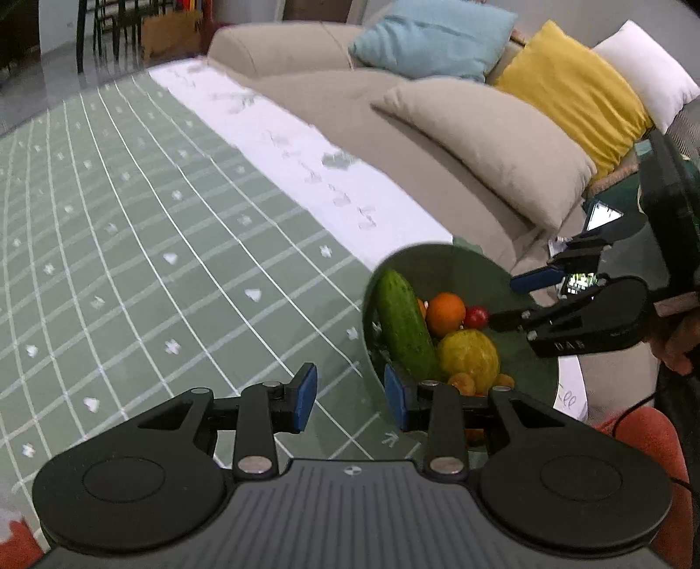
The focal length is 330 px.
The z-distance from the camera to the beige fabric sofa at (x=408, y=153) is 0.55 metres.
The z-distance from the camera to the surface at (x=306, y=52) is 0.76 metres.
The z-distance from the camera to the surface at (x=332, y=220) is 0.41 metres.
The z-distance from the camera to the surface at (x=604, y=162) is 0.62 metres.
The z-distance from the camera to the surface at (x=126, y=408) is 0.22 metres.
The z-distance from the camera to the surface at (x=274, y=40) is 0.71 metres.
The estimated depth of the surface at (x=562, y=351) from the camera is 0.17 metres.
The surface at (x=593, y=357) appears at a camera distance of 0.39 metres.
